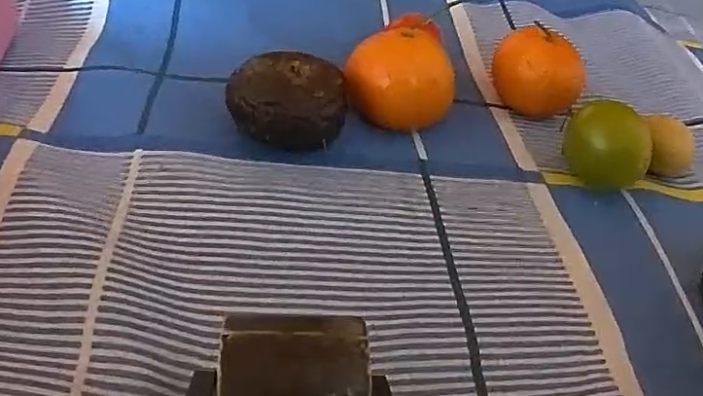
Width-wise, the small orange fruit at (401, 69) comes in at 3.8 centimetres.
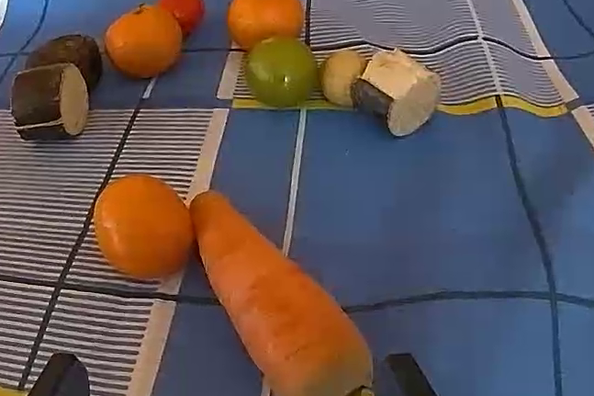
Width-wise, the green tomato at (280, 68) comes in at 3.2 centimetres.
